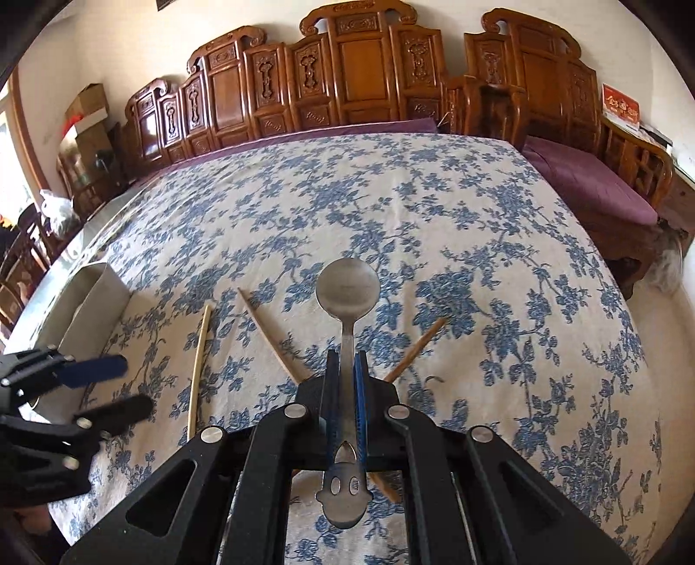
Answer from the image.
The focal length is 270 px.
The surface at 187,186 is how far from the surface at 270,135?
It comes to 82.3 cm.

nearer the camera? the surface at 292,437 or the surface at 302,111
The surface at 292,437 is closer to the camera.

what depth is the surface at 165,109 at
Somewhere near 107.4 cm.

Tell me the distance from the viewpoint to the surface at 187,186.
The camera is 48.8 cm from the surface at 187,186.

